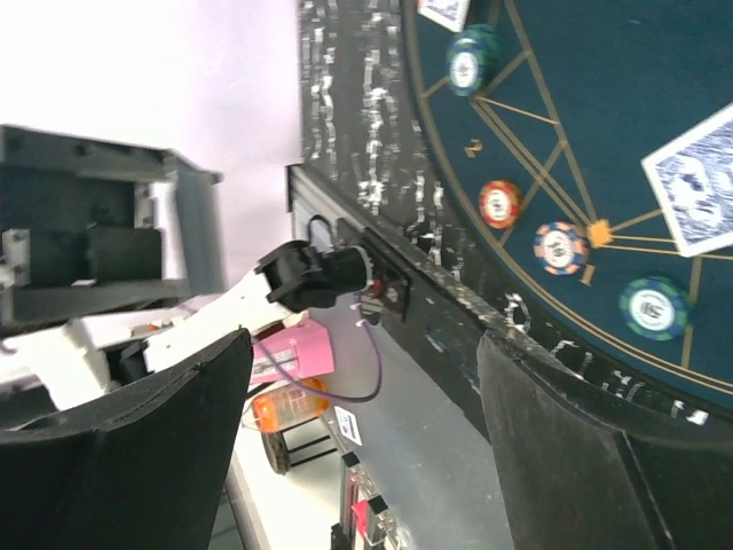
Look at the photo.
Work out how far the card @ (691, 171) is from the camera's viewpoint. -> 9.8in
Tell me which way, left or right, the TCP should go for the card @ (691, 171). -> right
